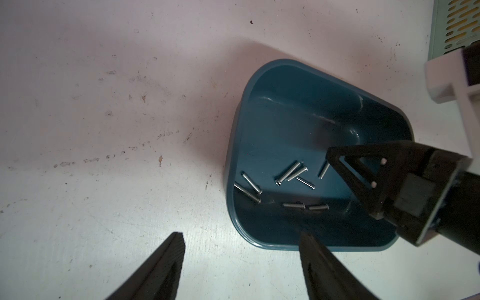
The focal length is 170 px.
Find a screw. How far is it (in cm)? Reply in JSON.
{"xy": [295, 166], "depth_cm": 23.1}
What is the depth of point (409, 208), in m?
0.14
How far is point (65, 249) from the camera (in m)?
0.15
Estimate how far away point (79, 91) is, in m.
0.16
